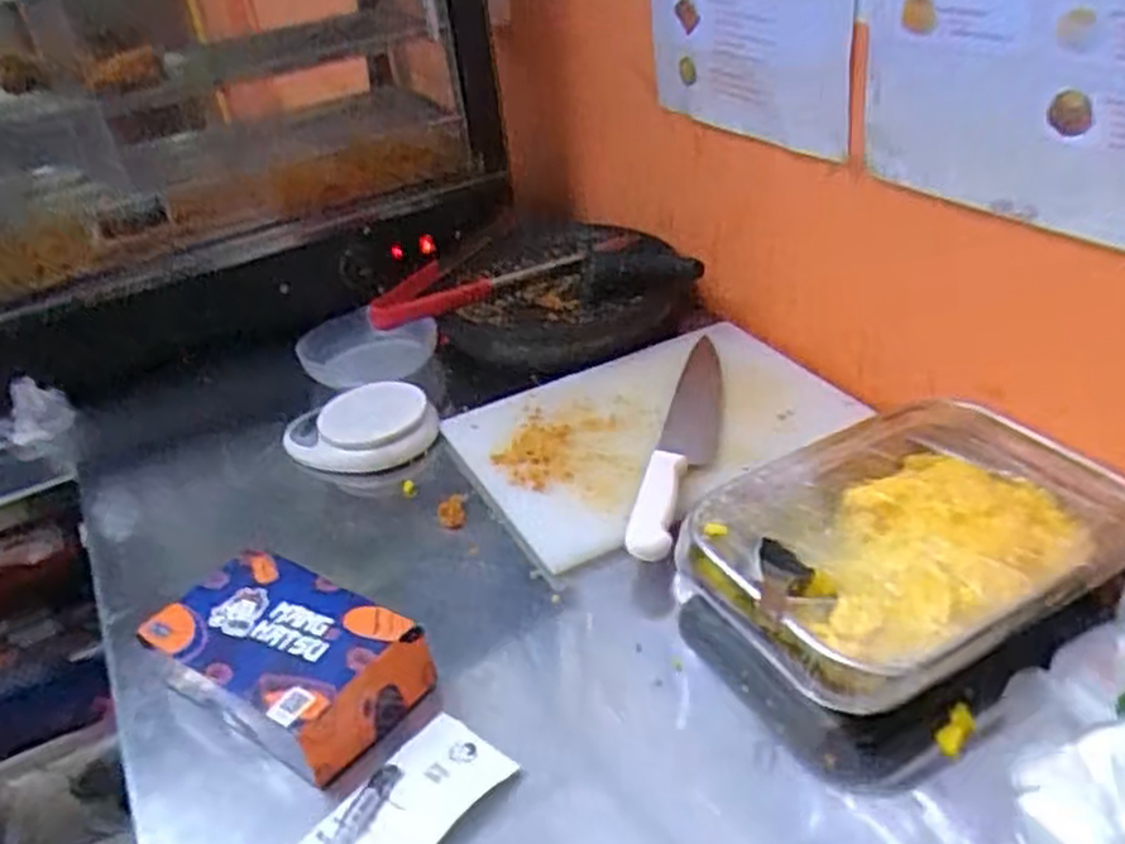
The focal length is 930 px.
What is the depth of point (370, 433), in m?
0.91
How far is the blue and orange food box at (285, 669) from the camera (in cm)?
66.0
